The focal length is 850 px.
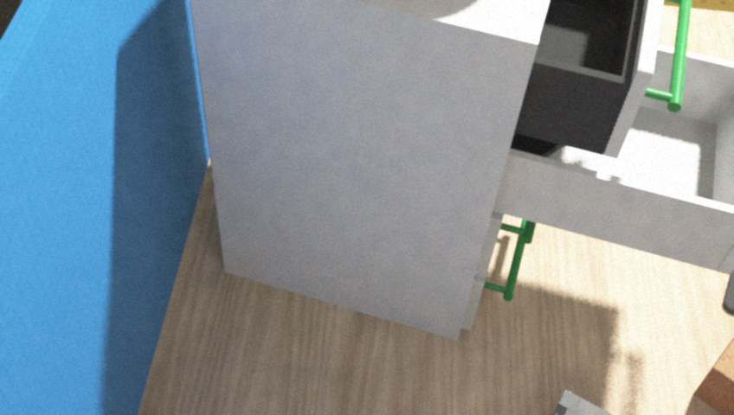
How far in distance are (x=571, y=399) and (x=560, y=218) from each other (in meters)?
0.197

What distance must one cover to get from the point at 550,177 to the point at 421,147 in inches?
4.71

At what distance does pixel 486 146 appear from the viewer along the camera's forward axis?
740 mm

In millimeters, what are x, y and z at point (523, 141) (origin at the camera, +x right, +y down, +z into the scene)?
(160, -68, 868)

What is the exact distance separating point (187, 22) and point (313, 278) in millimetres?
324

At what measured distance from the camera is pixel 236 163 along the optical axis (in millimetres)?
865

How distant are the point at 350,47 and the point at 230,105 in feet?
0.514

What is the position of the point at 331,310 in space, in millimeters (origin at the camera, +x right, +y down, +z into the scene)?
(-43, 123, 1004)

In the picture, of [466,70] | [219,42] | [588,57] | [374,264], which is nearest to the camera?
[466,70]

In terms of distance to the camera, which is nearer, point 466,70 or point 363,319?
point 466,70

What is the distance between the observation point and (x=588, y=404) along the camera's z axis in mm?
859

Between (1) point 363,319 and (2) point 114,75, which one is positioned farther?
(1) point 363,319

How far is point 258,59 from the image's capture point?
745 millimetres

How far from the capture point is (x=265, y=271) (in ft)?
3.288

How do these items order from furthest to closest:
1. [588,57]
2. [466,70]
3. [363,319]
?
[363,319]
[588,57]
[466,70]

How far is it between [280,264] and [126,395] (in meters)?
0.226

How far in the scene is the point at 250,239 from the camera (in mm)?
961

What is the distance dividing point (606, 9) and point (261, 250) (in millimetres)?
454

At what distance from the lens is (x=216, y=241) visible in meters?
1.058

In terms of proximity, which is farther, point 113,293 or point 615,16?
point 615,16

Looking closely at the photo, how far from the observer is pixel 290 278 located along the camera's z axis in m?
0.997

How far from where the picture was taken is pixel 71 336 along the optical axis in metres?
0.678

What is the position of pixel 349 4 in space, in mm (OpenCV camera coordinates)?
(-14, -161, 670)
